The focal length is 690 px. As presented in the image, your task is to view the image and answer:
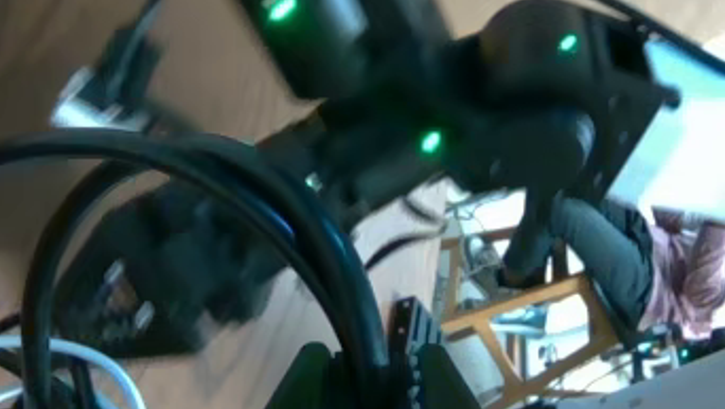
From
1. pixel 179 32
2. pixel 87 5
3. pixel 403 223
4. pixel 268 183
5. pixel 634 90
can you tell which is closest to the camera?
pixel 268 183

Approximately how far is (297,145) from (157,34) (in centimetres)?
27.9

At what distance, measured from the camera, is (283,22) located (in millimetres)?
248

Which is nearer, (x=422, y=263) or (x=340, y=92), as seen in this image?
(x=340, y=92)

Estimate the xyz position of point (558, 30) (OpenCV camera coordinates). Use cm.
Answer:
(7.3, -6.4, 24.9)

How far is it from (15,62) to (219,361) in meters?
0.224

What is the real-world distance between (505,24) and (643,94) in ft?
0.196

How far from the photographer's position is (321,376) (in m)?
0.085

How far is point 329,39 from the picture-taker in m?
0.252

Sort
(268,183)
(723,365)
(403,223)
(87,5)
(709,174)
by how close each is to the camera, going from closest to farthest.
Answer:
1. (268,183)
2. (709,174)
3. (723,365)
4. (87,5)
5. (403,223)

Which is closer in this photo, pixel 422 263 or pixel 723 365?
pixel 723 365

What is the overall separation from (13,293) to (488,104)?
258 millimetres

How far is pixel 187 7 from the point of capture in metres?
0.555

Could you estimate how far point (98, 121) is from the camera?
0.958 feet

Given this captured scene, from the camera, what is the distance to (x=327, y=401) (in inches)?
3.31

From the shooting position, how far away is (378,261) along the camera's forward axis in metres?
0.692

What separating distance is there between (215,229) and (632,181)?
0.536ft

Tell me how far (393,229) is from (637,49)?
497 millimetres

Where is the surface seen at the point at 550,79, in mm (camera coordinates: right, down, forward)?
(66, -44, 239)

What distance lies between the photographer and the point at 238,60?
0.595 metres

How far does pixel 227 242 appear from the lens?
10.92 inches

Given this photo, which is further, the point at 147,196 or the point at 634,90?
the point at 147,196

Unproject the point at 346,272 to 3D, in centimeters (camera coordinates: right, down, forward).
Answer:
(-0.2, 0.9, 9.3)
